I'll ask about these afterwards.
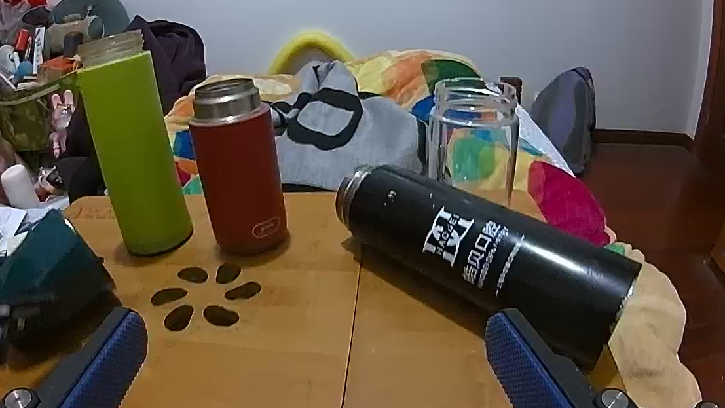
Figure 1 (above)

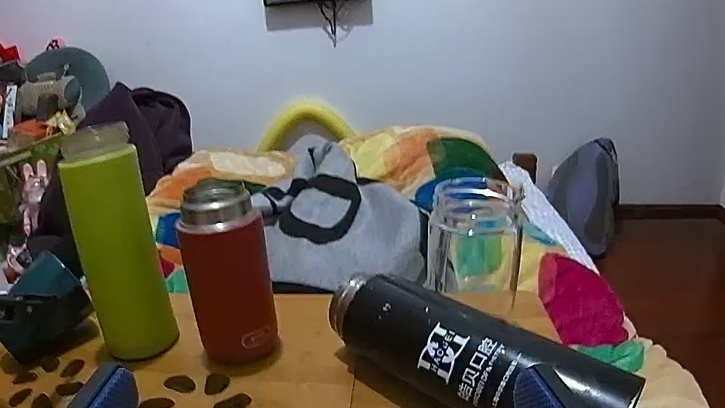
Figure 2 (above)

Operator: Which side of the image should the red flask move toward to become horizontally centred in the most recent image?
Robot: Right.
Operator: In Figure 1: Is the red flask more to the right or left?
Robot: Left.
